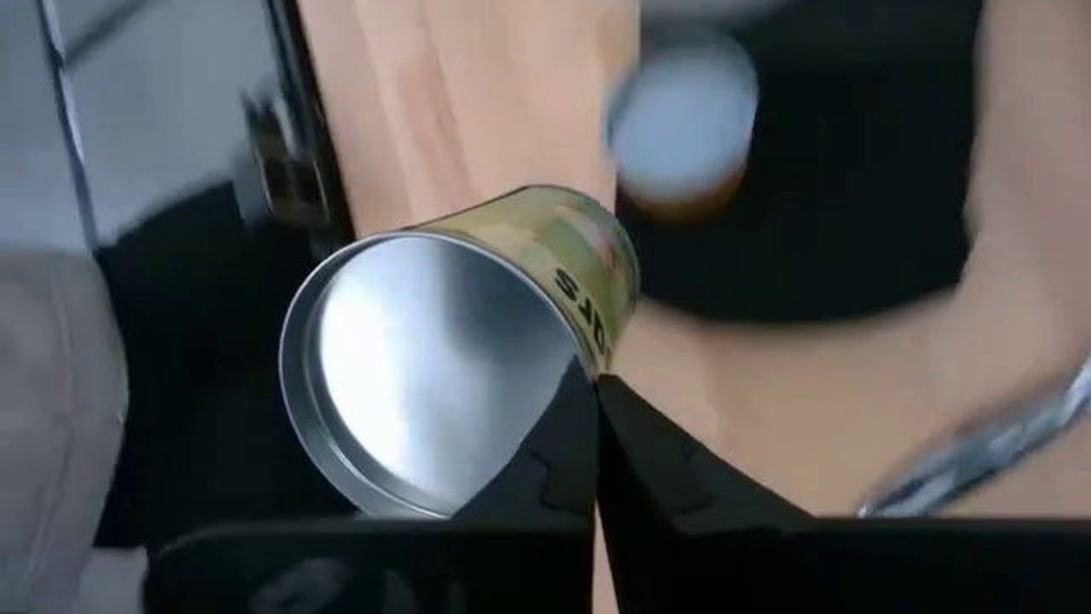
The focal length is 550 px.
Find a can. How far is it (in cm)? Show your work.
Location: (684, 101)
Opposite edges: (608, 109), (750, 137)
Size in the image = √((750 - 608)² + (137 - 109)²) = 145 px
Actual size ≈ 6.3 cm
Depth = focal length · actual size / size in the image = 550 · 6.3 / 145 = 23.9 cm
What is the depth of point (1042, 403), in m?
0.219
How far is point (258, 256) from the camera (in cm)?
45.5
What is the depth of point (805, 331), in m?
0.260
